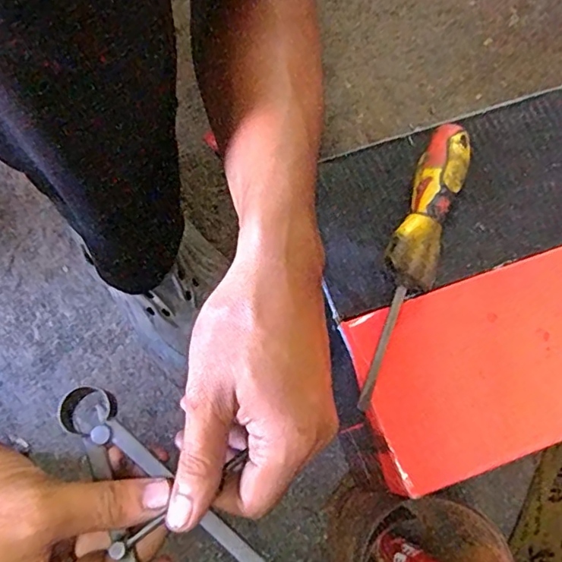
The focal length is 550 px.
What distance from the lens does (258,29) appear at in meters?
0.323

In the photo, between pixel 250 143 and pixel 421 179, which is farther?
pixel 421 179

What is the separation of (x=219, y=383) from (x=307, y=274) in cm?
6.9

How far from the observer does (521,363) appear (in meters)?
0.360

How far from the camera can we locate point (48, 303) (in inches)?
22.54

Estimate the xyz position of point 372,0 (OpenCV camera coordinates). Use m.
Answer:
(0.118, -0.361, 0.704)

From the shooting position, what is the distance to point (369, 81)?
0.662 metres

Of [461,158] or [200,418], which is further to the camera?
[461,158]

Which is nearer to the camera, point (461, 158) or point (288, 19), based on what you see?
point (288, 19)

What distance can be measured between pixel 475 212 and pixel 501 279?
0.171 feet

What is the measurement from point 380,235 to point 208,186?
0.287 metres

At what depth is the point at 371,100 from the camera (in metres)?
0.657

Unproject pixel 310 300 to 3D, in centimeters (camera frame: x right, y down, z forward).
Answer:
(1.4, 1.0, 26.9)

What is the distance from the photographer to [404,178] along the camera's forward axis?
1.299 feet

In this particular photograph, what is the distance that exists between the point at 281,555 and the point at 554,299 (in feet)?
1.082

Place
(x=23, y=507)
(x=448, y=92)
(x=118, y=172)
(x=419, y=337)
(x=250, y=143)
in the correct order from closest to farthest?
1. (x=23, y=507)
2. (x=250, y=143)
3. (x=419, y=337)
4. (x=118, y=172)
5. (x=448, y=92)

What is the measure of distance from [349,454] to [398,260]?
0.829 feet

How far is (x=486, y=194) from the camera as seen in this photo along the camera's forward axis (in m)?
0.396

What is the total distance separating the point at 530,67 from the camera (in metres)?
0.668

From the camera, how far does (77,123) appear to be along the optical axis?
42.6 centimetres

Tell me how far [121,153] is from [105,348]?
220mm

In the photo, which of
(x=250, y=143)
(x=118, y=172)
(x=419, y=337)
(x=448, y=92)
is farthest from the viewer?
(x=448, y=92)

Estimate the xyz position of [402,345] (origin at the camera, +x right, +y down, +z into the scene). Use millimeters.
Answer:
(80, 42, 361)
